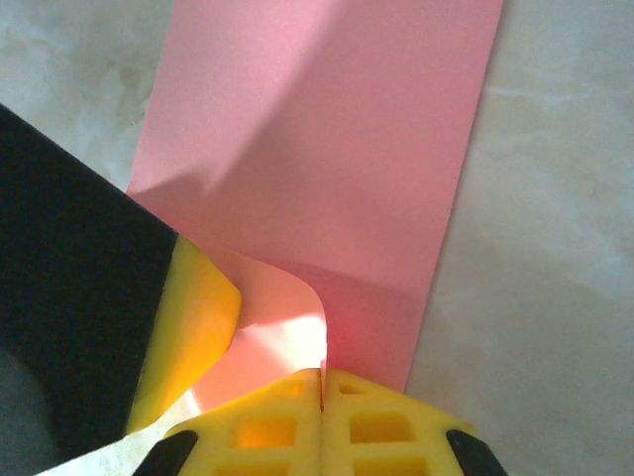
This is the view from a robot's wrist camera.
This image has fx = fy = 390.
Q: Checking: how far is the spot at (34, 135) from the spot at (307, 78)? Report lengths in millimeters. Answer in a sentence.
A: In the real scene, the spot at (34, 135) and the spot at (307, 78) are separated by 69 mm, point to point.
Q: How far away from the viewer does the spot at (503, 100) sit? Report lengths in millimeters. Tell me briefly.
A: The depth at the spot at (503, 100) is 87 mm.
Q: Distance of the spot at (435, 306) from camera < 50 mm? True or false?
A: false
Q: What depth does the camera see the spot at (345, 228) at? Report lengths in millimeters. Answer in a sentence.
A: The z-distance from the camera to the spot at (345, 228) is 98 mm.
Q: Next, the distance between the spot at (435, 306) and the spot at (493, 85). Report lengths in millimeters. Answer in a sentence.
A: The 3D distance between the spot at (435, 306) and the spot at (493, 85) comes to 52 mm.
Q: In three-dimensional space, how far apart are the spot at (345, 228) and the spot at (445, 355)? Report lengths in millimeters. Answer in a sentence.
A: In the real scene, the spot at (345, 228) and the spot at (445, 355) are separated by 38 mm, point to point.
